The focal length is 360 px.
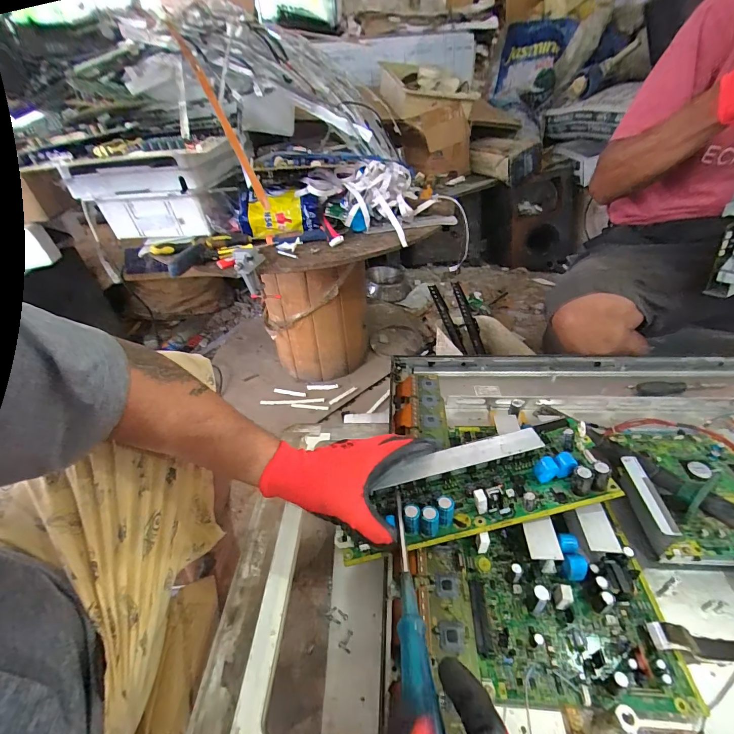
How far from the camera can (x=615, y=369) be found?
620 mm

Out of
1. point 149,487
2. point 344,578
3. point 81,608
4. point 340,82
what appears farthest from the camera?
point 340,82

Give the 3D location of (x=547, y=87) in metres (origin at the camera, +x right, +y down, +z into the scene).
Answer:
(0.898, -1.389, 1.805)

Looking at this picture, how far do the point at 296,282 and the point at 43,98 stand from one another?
0.564m

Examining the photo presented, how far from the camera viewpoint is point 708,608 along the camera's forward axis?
35.2cm

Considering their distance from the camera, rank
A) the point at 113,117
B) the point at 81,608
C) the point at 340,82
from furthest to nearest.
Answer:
the point at 340,82, the point at 113,117, the point at 81,608

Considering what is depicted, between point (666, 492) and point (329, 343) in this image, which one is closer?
point (666, 492)

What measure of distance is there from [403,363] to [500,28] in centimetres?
226.2

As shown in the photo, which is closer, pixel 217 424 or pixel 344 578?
pixel 217 424

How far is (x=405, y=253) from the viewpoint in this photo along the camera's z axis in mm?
1701

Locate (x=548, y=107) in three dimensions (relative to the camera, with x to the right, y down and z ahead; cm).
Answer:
(93.2, -133.5, 186.3)

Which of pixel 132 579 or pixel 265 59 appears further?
pixel 265 59

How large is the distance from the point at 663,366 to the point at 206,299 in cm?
140.0

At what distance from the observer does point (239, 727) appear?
0.322 meters

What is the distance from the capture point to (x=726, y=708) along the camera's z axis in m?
0.297

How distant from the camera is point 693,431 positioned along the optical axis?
480mm

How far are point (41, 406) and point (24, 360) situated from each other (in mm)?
40

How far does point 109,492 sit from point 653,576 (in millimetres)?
571

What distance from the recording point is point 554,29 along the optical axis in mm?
1860

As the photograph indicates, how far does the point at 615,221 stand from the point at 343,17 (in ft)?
4.896

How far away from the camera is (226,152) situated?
0.744 m

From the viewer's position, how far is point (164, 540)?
38.2 cm

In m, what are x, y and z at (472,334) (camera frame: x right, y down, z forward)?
(0.322, -0.098, 1.108)
